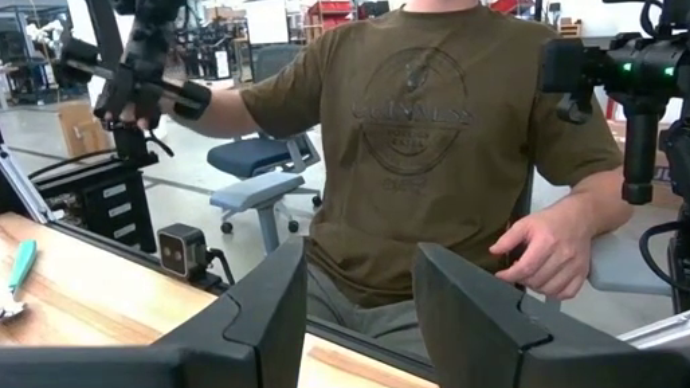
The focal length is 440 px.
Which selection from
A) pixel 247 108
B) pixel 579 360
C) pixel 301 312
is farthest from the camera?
pixel 247 108

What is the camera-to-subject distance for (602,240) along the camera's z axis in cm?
52.0

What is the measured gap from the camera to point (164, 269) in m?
0.47

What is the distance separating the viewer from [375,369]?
1.068 ft

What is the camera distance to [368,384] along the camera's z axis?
0.31 m

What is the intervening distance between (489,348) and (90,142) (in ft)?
13.12

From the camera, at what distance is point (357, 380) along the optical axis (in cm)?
31.7

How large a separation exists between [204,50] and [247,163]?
2703mm

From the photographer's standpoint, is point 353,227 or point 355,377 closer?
point 355,377

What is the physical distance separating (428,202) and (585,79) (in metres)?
0.27

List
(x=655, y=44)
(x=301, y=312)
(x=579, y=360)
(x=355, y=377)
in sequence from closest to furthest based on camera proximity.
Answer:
(x=579, y=360), (x=301, y=312), (x=355, y=377), (x=655, y=44)

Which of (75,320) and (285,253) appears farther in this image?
(75,320)

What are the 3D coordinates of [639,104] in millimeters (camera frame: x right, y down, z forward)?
(256, -79, 388)

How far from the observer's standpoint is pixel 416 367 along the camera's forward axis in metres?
0.33

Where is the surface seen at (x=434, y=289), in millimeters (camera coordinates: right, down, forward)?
(18, 20, 92)

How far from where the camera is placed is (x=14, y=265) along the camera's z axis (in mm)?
478

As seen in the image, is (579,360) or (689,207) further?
(689,207)

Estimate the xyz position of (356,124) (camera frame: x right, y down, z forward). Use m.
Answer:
(0.016, -0.105, 0.651)

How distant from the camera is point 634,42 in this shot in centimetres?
39.3

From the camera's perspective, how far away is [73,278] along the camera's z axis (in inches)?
18.36

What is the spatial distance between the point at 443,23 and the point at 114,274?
1.759ft

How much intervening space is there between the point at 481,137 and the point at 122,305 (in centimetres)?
48.0

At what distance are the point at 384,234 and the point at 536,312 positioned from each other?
0.60 metres
